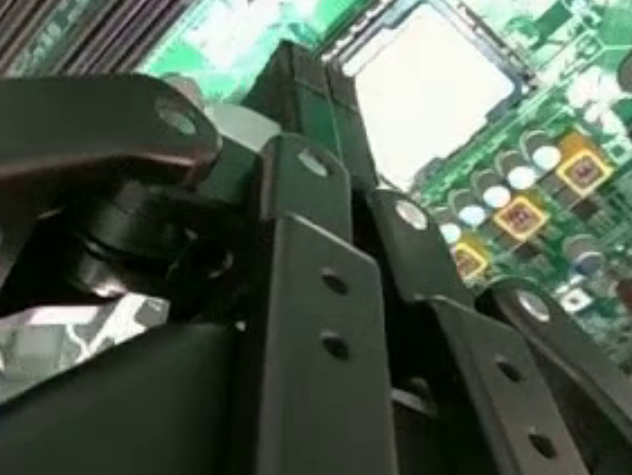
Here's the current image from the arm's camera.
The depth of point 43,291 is 111 millimetres.
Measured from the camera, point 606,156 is 218 millimetres away.
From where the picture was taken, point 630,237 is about 239 millimetres away.
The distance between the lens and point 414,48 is 193 millimetres.
